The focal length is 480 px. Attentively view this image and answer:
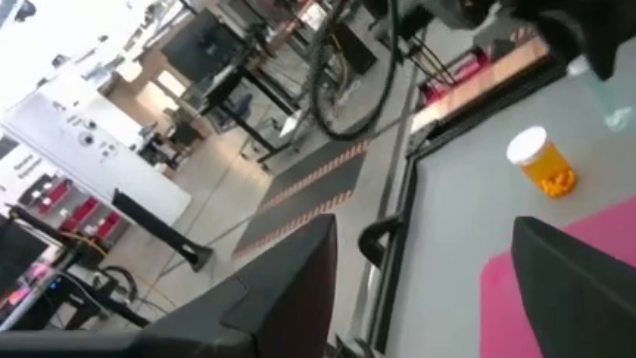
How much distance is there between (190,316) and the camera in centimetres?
6.6

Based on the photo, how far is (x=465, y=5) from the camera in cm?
27.2

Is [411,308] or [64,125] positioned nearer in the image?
[411,308]

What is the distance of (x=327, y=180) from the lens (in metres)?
3.472

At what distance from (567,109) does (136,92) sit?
4898 mm

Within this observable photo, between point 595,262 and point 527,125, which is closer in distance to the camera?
point 595,262

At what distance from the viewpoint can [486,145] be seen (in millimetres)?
623

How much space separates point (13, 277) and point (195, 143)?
2546 millimetres

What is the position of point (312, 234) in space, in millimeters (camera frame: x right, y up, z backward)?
(-1, -11, -95)

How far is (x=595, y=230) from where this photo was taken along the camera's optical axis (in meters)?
0.335

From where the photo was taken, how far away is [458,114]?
0.724 meters

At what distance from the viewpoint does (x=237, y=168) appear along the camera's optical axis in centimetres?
534.9

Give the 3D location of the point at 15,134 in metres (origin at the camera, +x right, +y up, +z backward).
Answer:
(-2.469, 0.375, -4.271)

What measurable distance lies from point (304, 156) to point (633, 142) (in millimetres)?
3862

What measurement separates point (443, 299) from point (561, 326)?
0.447 metres

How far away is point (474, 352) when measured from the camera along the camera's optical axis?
0.427 meters

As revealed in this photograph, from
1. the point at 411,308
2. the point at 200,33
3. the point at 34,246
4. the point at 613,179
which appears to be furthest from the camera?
the point at 200,33

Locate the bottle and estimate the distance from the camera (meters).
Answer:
(616, 112), 0.465 meters
